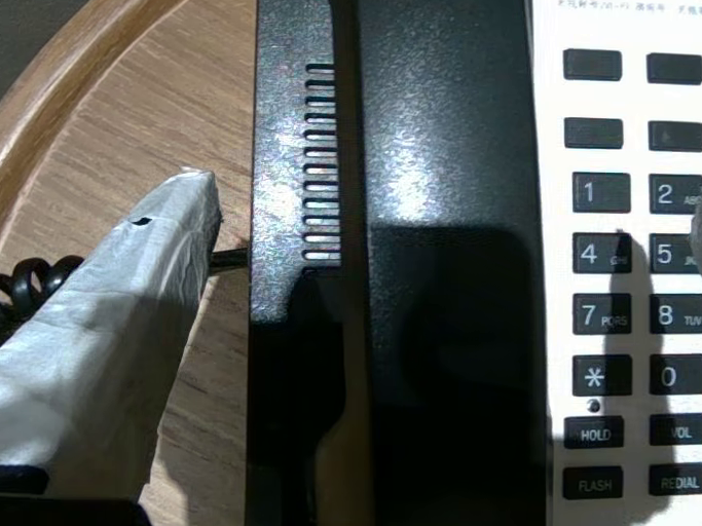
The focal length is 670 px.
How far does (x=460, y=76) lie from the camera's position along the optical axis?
121 millimetres

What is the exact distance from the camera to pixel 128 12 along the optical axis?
8.25 inches

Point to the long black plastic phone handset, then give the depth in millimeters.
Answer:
[443,192], 119 millimeters

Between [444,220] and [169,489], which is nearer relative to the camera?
[444,220]

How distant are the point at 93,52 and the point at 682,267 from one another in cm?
18.1

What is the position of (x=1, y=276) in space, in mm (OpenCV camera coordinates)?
(-93, 3, 185)

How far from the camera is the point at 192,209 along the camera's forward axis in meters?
0.131

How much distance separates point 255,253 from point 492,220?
0.061 meters

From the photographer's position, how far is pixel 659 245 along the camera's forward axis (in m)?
0.161

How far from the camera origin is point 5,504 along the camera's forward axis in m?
0.076

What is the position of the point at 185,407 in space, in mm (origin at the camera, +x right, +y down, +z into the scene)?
(-47, 41, 196)

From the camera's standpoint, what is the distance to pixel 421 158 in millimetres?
119

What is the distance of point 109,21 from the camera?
208 mm

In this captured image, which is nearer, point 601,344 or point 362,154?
point 362,154

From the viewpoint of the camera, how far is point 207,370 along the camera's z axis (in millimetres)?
197

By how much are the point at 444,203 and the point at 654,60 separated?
8.3 centimetres

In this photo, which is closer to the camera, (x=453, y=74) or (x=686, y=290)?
(x=453, y=74)
